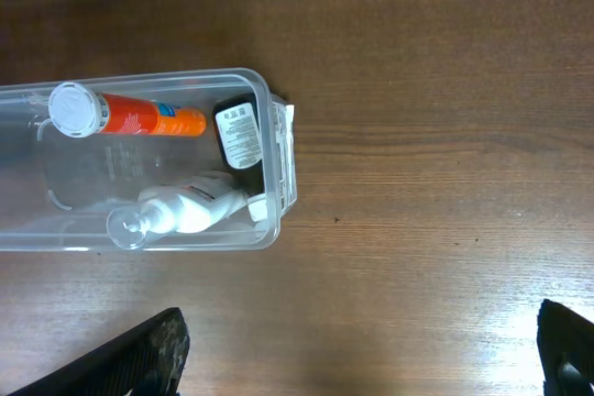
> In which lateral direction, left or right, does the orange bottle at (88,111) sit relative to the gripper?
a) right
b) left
b
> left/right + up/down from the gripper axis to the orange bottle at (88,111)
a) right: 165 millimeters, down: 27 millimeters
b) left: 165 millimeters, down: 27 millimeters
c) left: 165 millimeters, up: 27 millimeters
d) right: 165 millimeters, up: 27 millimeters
c
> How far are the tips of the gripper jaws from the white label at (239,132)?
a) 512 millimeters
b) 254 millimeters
b
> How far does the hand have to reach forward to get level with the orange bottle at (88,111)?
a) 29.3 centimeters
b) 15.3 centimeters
b
